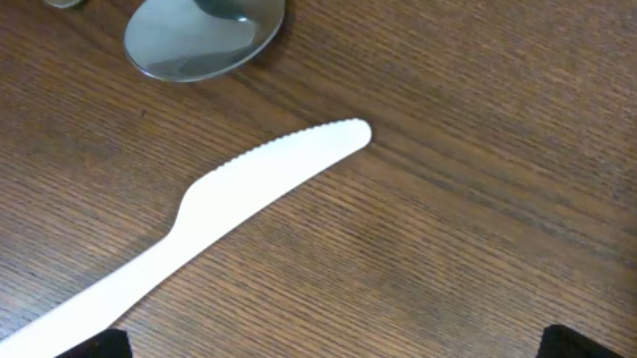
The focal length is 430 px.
**i need the depth for the point at (54, 160)
[inches] Format: JSON**
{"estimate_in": 6.6}

**depth from camera for the point at (205, 5)
[inches] Format: JSON**
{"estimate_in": 6.5}

**Quick one: depth of the point at (526, 332)? [inches] Format: JSON**
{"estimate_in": 6.0}

